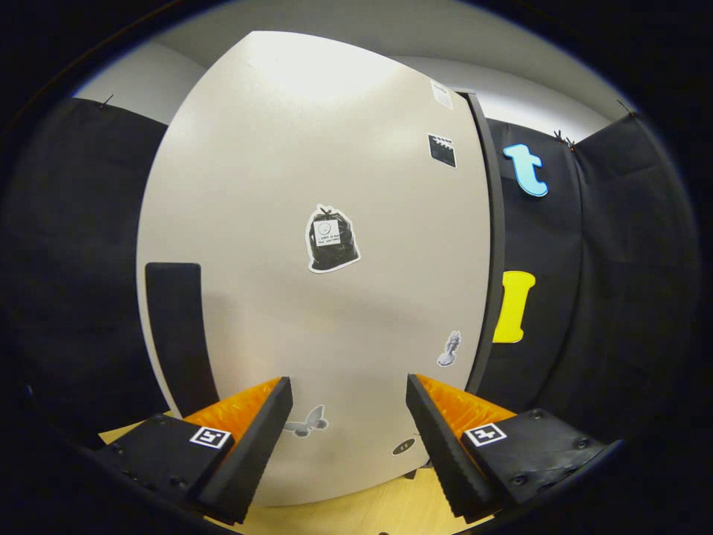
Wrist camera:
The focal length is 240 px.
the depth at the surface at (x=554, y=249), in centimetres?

69.4 cm

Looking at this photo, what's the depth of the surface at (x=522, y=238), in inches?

28.7 in

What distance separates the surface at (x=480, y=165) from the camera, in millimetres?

271 mm

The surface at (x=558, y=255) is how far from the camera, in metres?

0.689 m

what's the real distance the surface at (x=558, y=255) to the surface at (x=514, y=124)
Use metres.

0.679 m

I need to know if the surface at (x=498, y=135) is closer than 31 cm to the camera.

No

